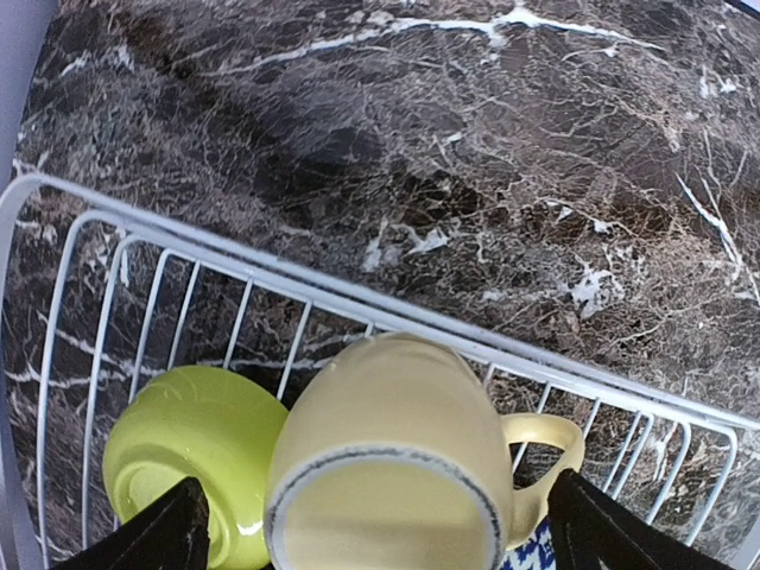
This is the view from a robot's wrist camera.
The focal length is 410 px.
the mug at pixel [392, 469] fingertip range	2.1 centimetres
